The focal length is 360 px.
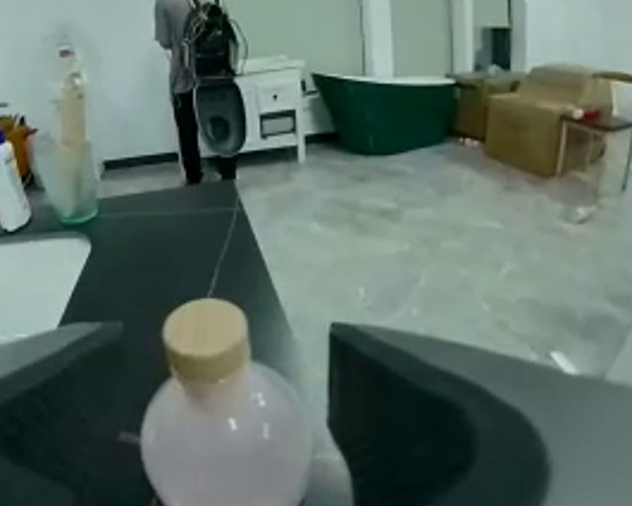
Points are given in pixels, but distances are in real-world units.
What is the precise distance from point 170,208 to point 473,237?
1.539 m

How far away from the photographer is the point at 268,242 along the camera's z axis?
1.683 meters

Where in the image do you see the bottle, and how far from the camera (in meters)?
(225, 440), 0.132 meters

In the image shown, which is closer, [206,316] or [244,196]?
[206,316]

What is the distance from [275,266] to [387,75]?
2.157 meters

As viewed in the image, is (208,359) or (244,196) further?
(244,196)

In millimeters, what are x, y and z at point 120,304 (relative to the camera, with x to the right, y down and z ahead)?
(-158, 50, 277)

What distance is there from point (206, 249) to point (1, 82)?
3.084 m

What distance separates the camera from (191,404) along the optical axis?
131mm

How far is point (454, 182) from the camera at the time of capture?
7.117 feet

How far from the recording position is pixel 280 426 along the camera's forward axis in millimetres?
145

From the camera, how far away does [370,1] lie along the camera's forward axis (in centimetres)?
247.3

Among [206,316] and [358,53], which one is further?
[358,53]

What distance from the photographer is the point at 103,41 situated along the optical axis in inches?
79.96

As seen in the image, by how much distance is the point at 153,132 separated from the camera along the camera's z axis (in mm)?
2502

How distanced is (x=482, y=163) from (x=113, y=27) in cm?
284.9

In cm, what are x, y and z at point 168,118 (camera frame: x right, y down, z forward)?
(-113.0, -102.2, 247.8)

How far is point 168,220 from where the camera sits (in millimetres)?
401
